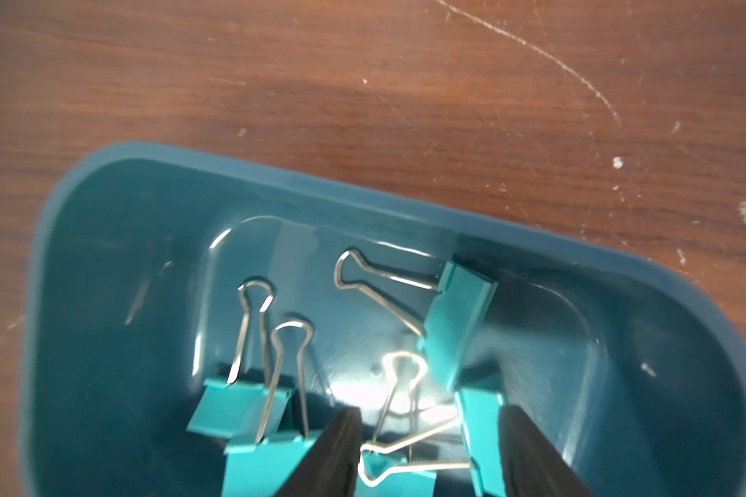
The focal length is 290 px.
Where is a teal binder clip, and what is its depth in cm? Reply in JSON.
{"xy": [463, 288], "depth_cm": 14.3}
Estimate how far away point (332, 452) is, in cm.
7.5
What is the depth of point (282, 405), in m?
0.160
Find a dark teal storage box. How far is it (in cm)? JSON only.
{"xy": [620, 357], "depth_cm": 13.3}
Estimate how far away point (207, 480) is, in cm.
15.7
